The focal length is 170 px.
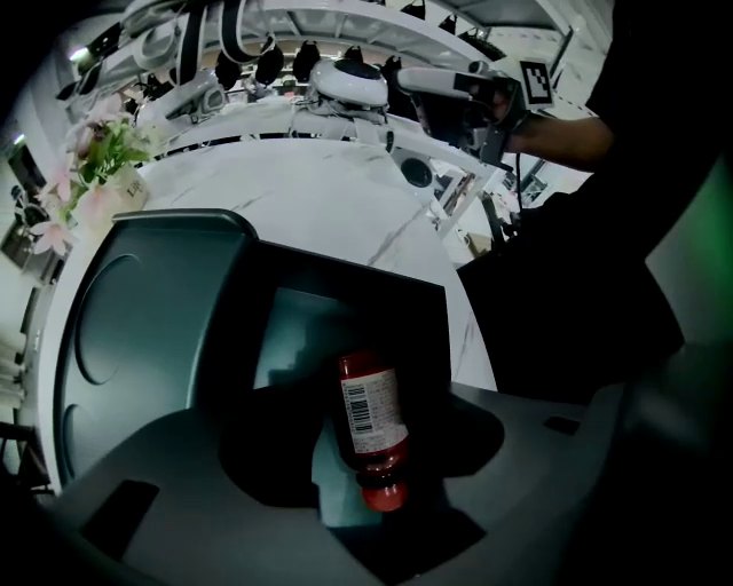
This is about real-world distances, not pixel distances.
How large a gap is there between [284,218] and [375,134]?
0.56m

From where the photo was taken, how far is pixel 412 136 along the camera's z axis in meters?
0.54

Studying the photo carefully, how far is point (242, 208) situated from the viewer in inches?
7.08

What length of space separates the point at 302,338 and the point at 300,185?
0.22 metres

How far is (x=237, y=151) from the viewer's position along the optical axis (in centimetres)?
24.3

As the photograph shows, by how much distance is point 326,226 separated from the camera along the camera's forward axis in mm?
195

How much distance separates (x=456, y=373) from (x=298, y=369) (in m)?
0.15

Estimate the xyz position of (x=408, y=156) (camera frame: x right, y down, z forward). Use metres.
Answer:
(0.227, -0.700, 0.734)

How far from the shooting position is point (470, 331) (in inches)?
6.99

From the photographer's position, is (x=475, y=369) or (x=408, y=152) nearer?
(x=475, y=369)

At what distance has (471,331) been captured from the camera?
0.582 ft

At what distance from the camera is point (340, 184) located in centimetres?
24.2

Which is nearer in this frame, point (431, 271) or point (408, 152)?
point (431, 271)

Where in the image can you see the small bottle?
[371, 414]

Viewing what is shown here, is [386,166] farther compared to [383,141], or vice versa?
[383,141]

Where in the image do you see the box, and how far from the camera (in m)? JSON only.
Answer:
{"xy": [332, 275], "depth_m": 0.126}

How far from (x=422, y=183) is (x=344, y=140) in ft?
1.57

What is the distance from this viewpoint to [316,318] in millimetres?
147

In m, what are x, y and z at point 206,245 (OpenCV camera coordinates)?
(-0.103, -0.031, 0.088)
